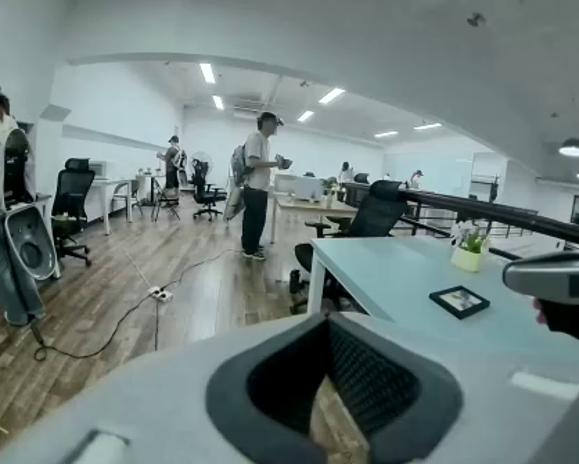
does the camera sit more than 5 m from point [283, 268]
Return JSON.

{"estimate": false}

